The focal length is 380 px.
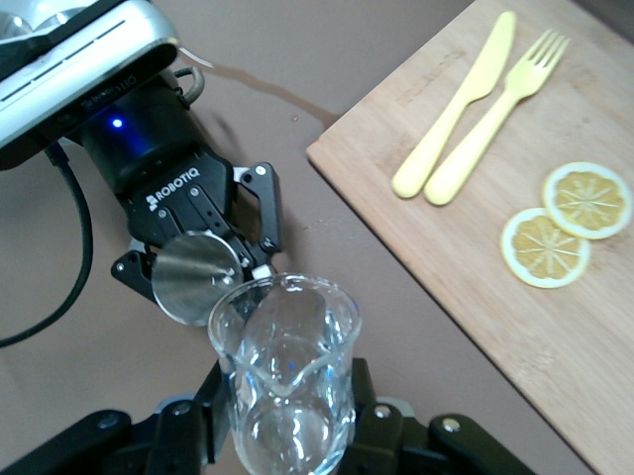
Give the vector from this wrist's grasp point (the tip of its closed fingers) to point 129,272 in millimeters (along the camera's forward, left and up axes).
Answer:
(67, 104, 39)

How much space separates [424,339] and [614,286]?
0.447 feet

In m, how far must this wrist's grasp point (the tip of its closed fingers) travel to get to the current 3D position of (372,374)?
0.153

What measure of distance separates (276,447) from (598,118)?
0.318 m

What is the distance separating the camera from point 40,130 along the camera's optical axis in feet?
0.582

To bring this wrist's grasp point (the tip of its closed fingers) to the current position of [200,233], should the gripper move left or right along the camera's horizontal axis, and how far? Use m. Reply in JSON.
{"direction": "left", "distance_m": 0.055}

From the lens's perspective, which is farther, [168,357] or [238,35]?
[238,35]

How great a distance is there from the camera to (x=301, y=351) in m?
0.149

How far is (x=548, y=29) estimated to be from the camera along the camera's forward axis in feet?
0.992

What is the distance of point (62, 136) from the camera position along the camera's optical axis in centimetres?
19.1

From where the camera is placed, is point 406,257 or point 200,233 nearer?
point 200,233

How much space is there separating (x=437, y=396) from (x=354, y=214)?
15.6 cm

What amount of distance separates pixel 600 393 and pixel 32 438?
46.1cm

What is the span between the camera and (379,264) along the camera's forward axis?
312 mm

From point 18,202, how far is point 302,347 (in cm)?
39.0

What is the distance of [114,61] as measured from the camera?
0.558 ft

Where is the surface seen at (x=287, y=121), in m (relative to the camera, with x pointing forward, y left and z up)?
(0.348, 0.029, 0.107)

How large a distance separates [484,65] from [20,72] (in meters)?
0.302

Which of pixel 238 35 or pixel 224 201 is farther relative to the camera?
pixel 238 35

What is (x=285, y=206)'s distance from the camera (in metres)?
0.335

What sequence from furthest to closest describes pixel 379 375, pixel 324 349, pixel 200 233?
pixel 379 375 → pixel 200 233 → pixel 324 349

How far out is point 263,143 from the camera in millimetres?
348

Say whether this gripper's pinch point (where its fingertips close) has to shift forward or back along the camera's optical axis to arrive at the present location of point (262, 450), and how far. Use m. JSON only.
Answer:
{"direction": "back", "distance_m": 0.035}

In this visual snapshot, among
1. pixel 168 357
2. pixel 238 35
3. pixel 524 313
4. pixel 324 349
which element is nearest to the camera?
pixel 324 349

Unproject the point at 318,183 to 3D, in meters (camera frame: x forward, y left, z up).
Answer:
(0.333, 0.001, 0.048)

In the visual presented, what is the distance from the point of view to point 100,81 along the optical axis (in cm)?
17.2

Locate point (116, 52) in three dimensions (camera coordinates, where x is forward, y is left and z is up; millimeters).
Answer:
(169, 91, 83)
